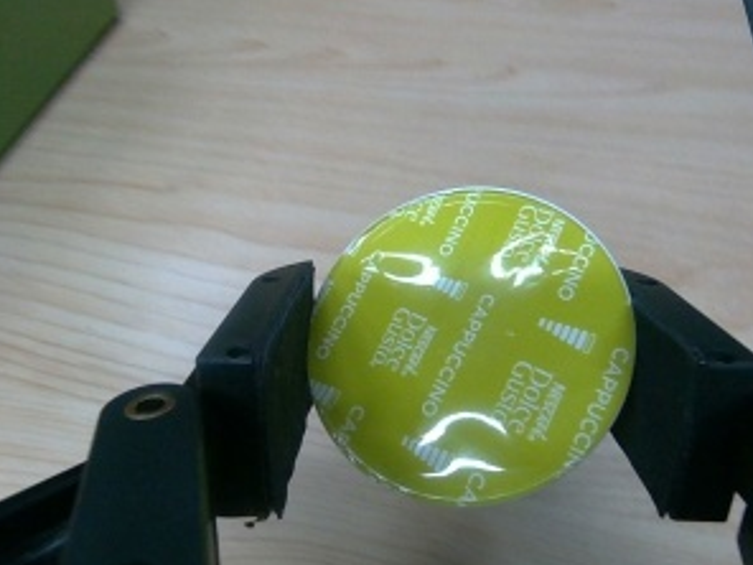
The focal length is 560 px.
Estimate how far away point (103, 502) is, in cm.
5.2
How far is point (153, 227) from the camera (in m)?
0.198
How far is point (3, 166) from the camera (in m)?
0.217
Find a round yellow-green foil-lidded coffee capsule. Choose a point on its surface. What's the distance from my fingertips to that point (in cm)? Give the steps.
Where the fingertips would meet: pixel (439, 314), depth ≈ 11.2 cm
Round yellow-green foil-lidded coffee capsule: pixel (474, 347), depth ≈ 8.6 cm
Forward = object depth − fingertip depth = 8.6 − 11.2 = -2.6 cm
Right of the fingertips ≈ 0.3 cm
Down from the fingertips ≈ 0.4 cm
Straight-line distance = √(forward² + right² + down²) = √((-2.6)² + 0.3² + 0.4²) = 2.6 cm
